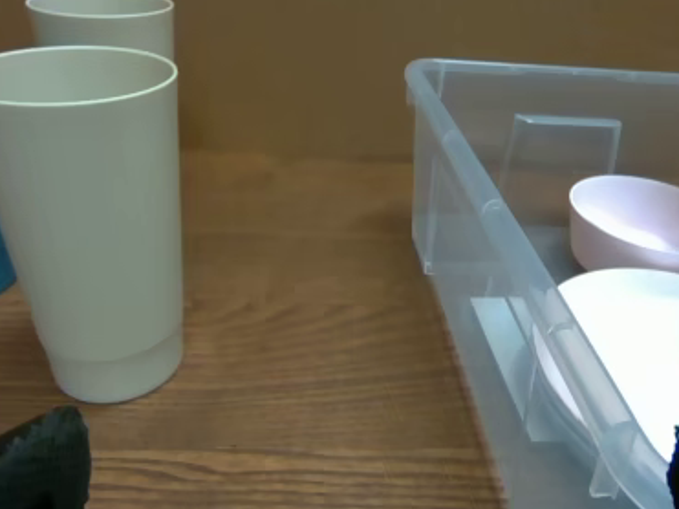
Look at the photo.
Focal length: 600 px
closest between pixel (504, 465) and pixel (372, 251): Pixel (504, 465).
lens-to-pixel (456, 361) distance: 36 cm.
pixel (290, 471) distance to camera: 29 cm.
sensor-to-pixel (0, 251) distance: 38 cm.
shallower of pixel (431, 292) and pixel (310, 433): Pixel (310, 433).
